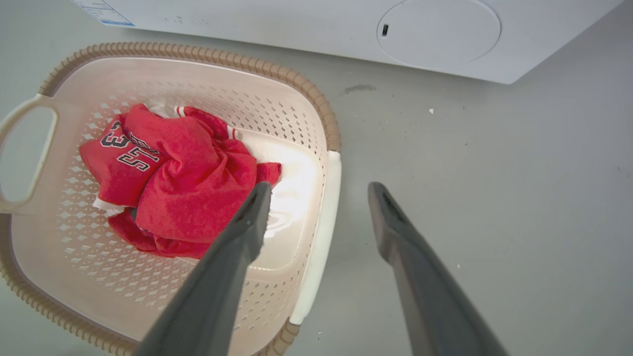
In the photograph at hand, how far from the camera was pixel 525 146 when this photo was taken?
1.014 ft

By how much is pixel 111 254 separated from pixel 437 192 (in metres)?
0.412

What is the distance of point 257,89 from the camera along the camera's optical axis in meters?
0.230

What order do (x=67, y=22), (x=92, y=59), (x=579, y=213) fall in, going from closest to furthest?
(x=92, y=59)
(x=579, y=213)
(x=67, y=22)

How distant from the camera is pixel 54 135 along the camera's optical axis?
9.92 inches

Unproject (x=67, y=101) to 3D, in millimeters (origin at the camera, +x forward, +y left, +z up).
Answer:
(253, 265, 80)

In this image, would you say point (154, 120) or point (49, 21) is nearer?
point (154, 120)

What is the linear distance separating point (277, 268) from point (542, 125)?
393mm

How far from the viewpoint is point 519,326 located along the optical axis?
0.283 metres

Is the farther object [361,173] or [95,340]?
[361,173]

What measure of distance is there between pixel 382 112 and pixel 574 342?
0.369 m

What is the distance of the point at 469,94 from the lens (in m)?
0.328

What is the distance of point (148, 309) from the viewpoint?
0.224 metres

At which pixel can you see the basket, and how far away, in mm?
[198, 52], 212 mm

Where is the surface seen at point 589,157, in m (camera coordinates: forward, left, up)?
(0.296, -0.352, 0.023)

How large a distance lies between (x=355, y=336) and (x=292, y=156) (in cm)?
24.7

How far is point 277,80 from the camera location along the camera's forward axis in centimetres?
20.6

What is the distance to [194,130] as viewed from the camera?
276 millimetres
